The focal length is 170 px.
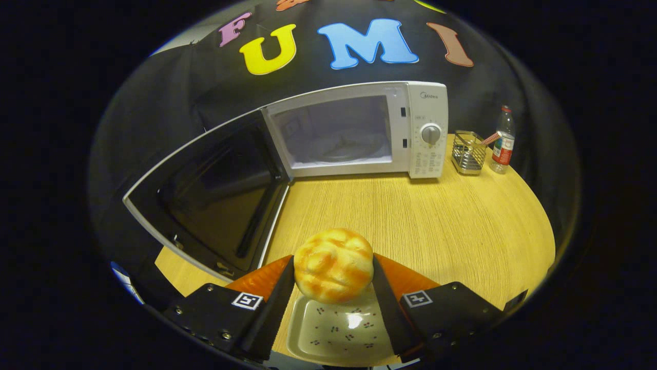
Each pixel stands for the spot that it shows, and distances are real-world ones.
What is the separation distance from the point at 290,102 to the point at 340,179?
0.238 m

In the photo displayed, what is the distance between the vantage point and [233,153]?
244 mm

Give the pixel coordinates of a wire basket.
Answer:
(468, 154)

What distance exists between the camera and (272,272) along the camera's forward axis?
0.354 feet

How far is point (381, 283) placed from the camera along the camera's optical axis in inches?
3.92

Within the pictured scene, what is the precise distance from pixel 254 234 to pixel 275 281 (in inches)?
7.36

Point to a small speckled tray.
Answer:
(339,332)

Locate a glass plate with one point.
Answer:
[344,151]

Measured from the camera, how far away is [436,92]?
19.9 centimetres

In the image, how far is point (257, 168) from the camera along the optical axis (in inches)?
12.52

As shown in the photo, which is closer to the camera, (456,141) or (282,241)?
(282,241)

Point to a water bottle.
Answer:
(503, 141)

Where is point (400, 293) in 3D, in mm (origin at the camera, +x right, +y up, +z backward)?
(40, -69, -77)

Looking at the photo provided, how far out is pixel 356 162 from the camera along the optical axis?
0.380 m

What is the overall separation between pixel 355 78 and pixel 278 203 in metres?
0.582

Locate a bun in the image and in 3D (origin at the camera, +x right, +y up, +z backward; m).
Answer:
(333,264), at (0.000, -0.061, -0.112)

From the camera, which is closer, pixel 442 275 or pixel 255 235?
pixel 442 275

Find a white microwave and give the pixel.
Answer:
[359,133]

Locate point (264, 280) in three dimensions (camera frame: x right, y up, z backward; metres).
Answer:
(-0.048, -0.070, -0.094)

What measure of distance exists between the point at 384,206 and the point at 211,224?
0.291 meters

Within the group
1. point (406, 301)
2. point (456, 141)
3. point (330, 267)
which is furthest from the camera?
point (456, 141)

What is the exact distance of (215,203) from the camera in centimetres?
19.0

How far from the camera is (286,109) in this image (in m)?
0.311
